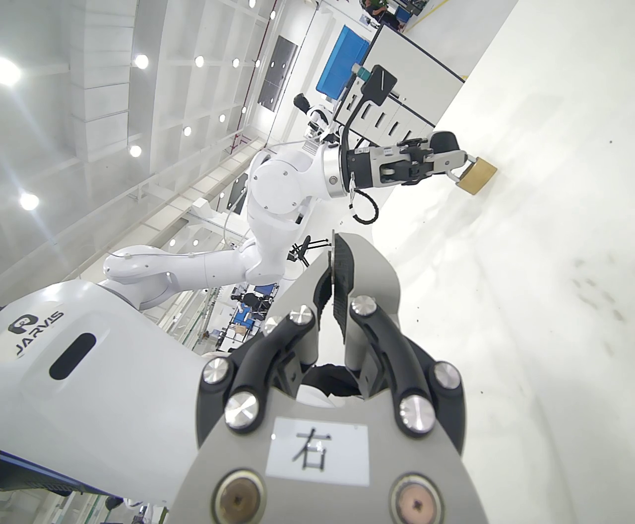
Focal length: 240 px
depth of the surface at (x=391, y=62): 1.61m.
depth of the surface at (x=268, y=124): 5.70m.
depth of the surface at (x=544, y=438): 0.15m.
depth of the surface at (x=410, y=19): 4.28m.
depth of the surface at (x=403, y=49): 1.57m.
